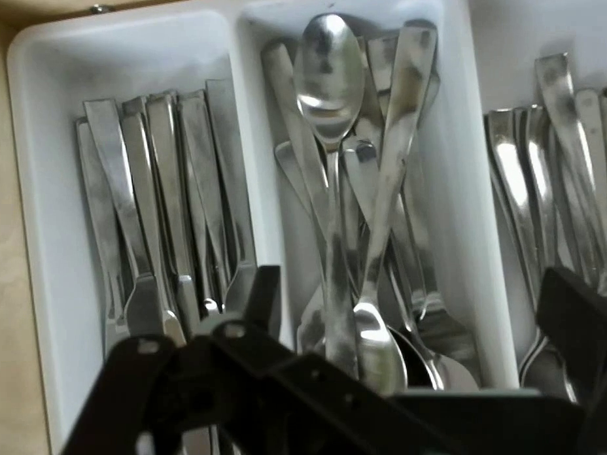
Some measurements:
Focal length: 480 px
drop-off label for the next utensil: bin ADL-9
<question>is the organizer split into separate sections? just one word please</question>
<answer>yes</answer>
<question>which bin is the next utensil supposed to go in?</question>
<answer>it should go in bin ADL-9.</answer>
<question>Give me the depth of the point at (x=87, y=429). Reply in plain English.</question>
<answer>Maybe 3.3 in.</answer>
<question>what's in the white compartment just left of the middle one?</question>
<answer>a bunch of metal knives is in the left compartment.</answer>
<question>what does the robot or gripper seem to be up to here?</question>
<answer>it seems to be reaching in to pick up or sort the silverware.</answer>
